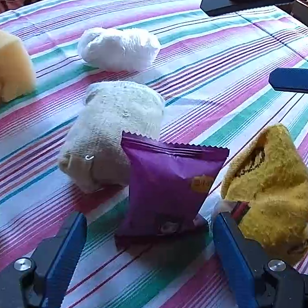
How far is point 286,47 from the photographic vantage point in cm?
34.8

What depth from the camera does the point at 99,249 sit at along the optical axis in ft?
0.45

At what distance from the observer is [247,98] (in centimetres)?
24.0

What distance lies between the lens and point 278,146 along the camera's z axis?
0.12m

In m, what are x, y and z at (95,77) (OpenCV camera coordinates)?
(-0.055, -0.073, 0.224)

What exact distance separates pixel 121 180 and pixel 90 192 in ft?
0.07

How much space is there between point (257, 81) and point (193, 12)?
18.1cm

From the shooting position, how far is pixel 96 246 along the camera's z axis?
0.14 m

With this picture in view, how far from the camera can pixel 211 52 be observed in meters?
0.28

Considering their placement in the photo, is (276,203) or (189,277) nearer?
(276,203)

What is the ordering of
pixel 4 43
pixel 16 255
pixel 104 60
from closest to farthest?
pixel 16 255
pixel 4 43
pixel 104 60

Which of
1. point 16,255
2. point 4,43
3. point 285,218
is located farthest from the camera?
point 4,43

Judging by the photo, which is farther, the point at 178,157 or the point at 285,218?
the point at 178,157

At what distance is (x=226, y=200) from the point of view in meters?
0.14

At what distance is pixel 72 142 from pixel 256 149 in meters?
0.10

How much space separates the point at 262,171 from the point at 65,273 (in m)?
0.10

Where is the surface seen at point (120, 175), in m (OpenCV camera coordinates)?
(-0.019, 0.012, 0.140)

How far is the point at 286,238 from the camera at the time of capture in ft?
0.32

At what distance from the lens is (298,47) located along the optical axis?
0.36m

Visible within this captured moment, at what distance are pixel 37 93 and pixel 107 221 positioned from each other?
13.5cm

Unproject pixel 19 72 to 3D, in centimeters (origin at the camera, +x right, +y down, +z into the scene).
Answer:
(-11.1, -6.7, 17.6)

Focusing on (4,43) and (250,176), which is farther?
(4,43)

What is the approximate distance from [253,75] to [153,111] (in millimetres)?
180
